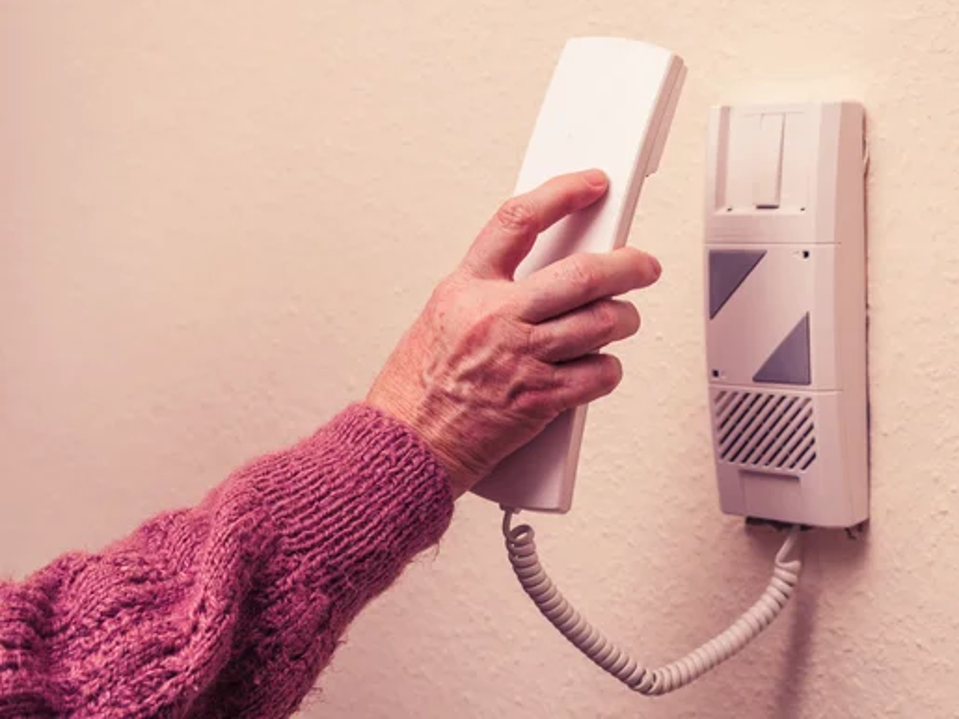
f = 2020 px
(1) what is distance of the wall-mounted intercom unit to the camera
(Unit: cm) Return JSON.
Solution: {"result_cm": 102.3}
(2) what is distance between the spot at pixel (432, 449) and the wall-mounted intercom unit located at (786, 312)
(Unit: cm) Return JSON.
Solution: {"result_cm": 19.2}
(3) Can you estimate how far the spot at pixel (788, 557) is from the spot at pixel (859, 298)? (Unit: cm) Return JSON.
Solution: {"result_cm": 14.3}
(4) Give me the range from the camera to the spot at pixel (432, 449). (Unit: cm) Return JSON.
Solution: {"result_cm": 99.1}
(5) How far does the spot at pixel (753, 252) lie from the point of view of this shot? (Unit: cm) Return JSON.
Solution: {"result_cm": 102.9}
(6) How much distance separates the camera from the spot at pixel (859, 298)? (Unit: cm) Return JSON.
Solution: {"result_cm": 103.2}
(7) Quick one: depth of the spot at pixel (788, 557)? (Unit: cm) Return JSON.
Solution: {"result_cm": 106.4}
